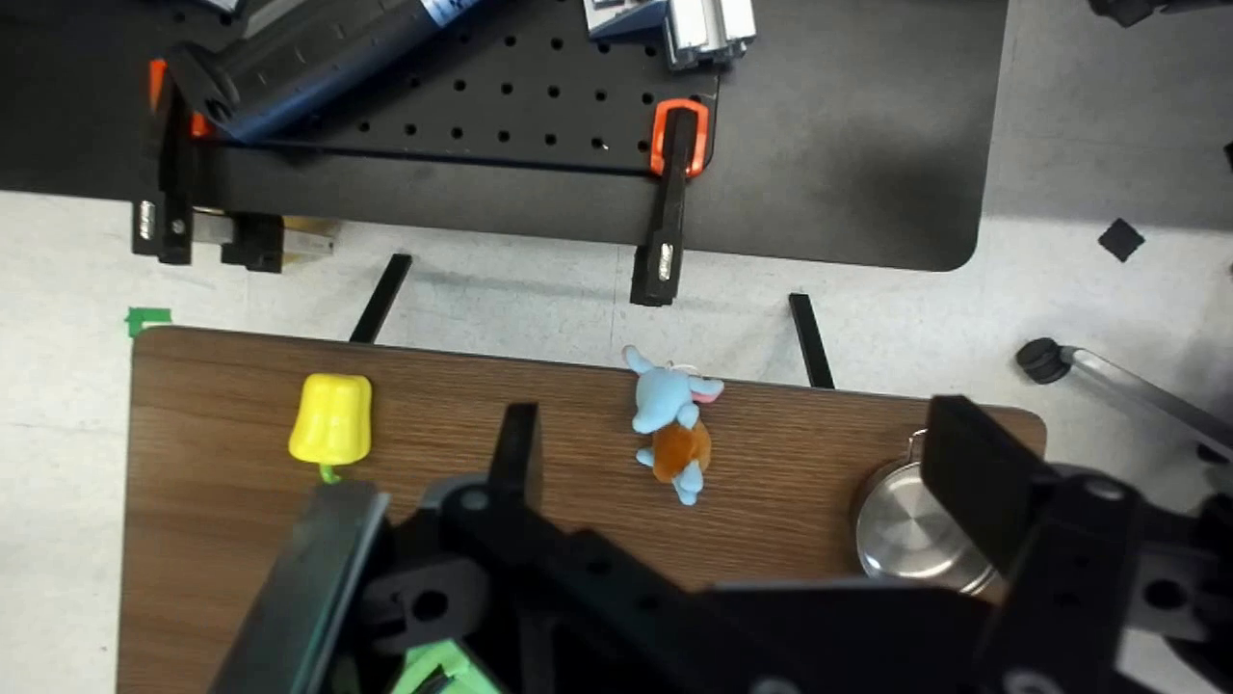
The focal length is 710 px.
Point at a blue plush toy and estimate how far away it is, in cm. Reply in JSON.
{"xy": [669, 411], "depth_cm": 47.0}
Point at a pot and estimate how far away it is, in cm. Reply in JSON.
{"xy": [910, 531], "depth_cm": 49.4}
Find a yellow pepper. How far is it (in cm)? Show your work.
Location: (330, 419)
Opposite edges: (294, 423), (371, 429)
Apparent span = sqrt((371 - 294)^2 + (429 - 423)^2) = 77 px
True span: about 4.9 cm
Distance from the camera = focal length * true span / apparent span = 710 * 4.9 / 77 = 45.2 cm
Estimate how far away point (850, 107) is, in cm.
42.6
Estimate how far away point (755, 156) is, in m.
0.43
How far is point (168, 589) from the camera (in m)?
0.51
